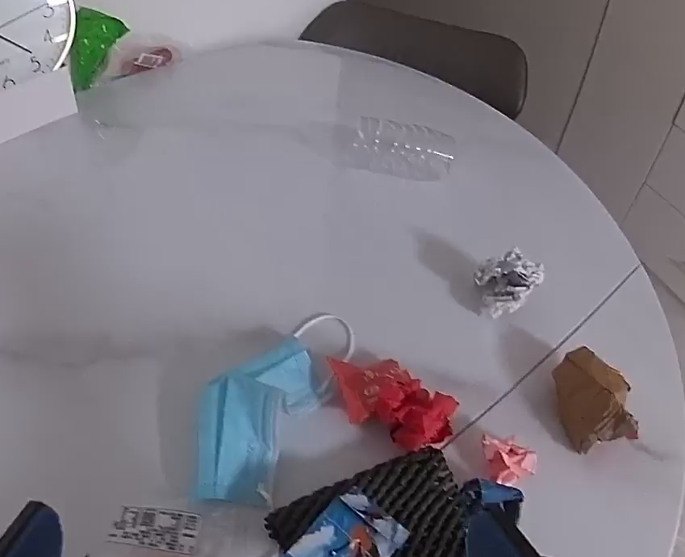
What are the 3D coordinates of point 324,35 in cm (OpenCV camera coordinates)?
(-1.8, -52.2, 97.7)

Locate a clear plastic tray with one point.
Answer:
[397,147]

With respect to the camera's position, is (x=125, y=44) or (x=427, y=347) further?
(x=125, y=44)

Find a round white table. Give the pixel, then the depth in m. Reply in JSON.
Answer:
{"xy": [110, 256], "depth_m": 0.452}

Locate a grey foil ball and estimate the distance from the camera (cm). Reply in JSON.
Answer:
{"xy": [507, 280], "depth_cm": 44.6}

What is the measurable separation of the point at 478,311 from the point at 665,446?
0.236 metres

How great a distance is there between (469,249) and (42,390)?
43.9 cm

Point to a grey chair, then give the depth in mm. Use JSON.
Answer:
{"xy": [421, 58], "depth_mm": 931}

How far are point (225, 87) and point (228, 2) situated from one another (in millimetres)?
241

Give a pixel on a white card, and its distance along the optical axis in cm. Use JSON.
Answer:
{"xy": [18, 123], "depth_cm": 59.8}

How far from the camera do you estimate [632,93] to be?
5.194ft

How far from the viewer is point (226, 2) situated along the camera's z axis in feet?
2.711

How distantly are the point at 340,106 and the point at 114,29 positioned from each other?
375 millimetres

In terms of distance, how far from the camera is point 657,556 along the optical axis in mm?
315

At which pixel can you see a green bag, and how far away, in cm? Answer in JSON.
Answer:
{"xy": [98, 46], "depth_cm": 66.5}

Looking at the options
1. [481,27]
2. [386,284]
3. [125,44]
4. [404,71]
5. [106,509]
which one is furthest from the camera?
[481,27]

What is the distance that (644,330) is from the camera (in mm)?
497

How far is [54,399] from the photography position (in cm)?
33.6

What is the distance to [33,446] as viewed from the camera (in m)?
0.305

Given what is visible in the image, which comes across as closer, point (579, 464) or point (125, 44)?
point (579, 464)

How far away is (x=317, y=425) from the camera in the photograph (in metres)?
0.357

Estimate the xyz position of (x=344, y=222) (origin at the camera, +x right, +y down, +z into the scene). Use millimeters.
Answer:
(3, -60, 528)

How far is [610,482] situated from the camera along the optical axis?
35.8 cm
